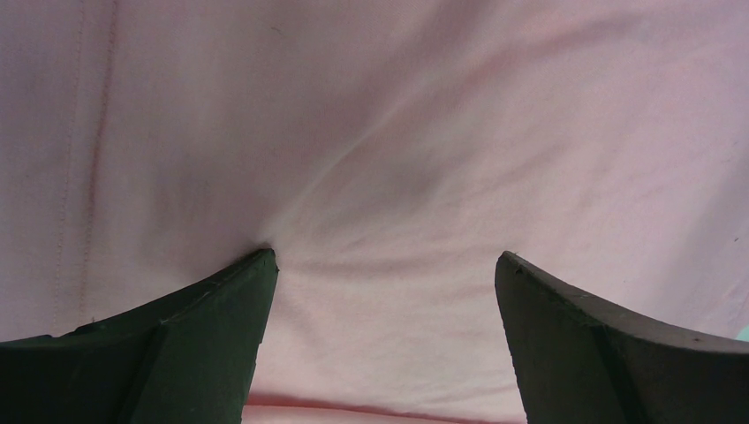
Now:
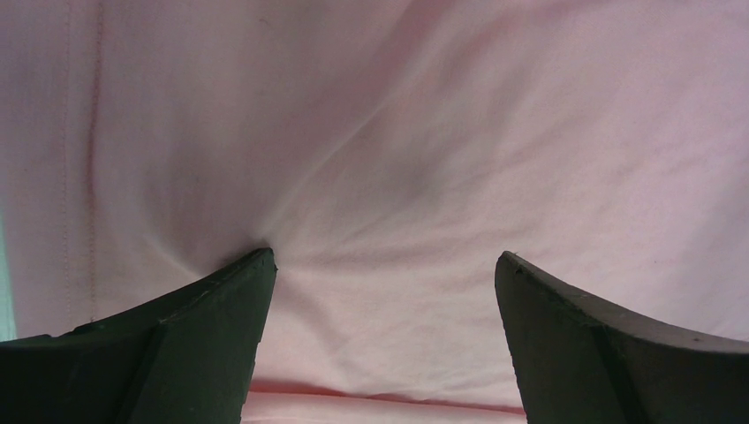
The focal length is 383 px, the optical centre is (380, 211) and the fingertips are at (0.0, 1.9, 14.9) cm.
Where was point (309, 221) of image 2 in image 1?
[311, 228]
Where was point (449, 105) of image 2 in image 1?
[446, 125]
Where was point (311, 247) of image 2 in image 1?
[309, 255]
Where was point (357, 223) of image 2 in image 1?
[356, 232]
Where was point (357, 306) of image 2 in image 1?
[348, 315]
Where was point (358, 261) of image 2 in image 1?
[353, 271]
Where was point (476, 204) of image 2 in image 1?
[469, 220]
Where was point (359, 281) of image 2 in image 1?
[352, 290]
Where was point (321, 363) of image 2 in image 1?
[308, 374]
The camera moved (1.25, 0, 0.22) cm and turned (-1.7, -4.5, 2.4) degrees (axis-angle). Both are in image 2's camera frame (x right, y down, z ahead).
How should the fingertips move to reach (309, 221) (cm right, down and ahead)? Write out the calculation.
Match in image 1: (311, 228)
Lens distortion: small
Corrected for the turn = (311, 228) rotated by (1.7, 4.5, -2.4) degrees = (342, 219)
Parallax in x = 342 − 309 = 33 px
Pixels from centre = 342 − 380 = -38 px
Depth = (focal length × move right − pixels from centre × move ahead) / parallax = (383 × 1.25 − (-38) × 0.22) / 33 = (478.75 − (-8.36)) / 33 = 487.11 / 33 = 14.8 cm
Right of the camera = (x − centre x) × depth / focal length = (309 − 380) × 14.8 / 383 = -2.7 cm
Down from the camera = (y − centre y) × depth / focal length = (221 − 211) × 14.8 / 383 = 0.4 cm
From the fingertips = (right, down, depth) − fingertips = (-2.7, 0.4, 14.8) − (0.0, 1.9, 14.9) = (-2.7, -1.5, -0.1) cm
Would closing now pinch that exact spot? maybe
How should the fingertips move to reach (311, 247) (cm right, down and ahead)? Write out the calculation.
Match in image 1: (309, 255)
Lens distortion: small
Corrected for the turn = (309, 255) rotated by (1.7, 4.5, -2.4) degrees = (342, 245)
Parallax in x = 342 − 311 = 31 px
Pixels from centre = 342 − 380 = -38 px
Depth = (focal length × move right − pixels from centre × move ahead) / parallax = (383 × 1.25 − (-38) × 0.22) / 31 = (478.75 − (-8.36)) / 31 = 487.11 / 31 = 15.7 cm
Right of the camera = (x − centre x) × depth / focal length = (311 − 380) × 15.7 / 383 = -2.8 cm
Down from the camera = (y − centre y) × depth / focal length = (247 − 211) × 15.7 / 383 = 1.5 cm
From the fingertips = (right, down, depth) − fingertips = (-2.8, 1.5, 15.7) − (0.0, 1.9, 14.9) = (-2.8, -0.4, 0.8) cm
Would closing now pinch that exact spot? maybe
